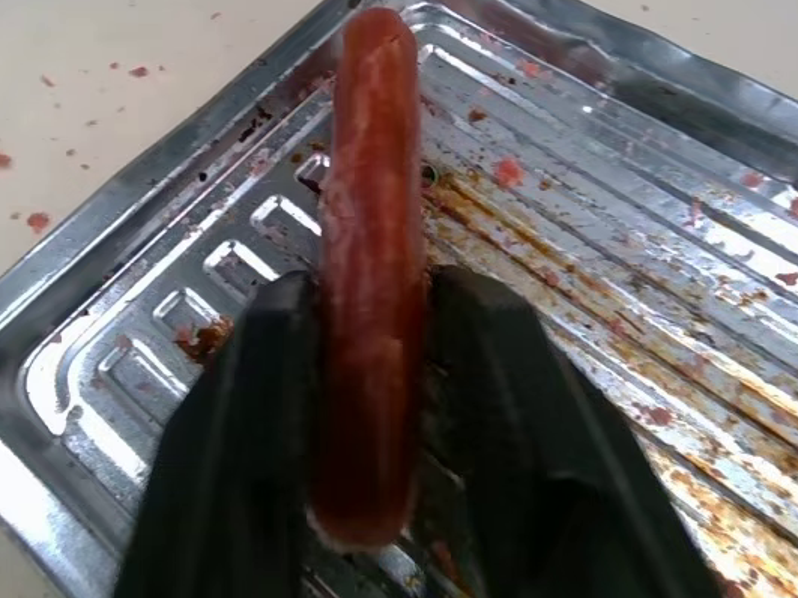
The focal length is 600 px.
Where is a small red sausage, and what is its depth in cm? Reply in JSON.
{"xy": [373, 224], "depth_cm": 9.0}
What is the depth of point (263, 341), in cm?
7.5
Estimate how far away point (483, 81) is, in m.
0.14
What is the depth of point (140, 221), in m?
0.12
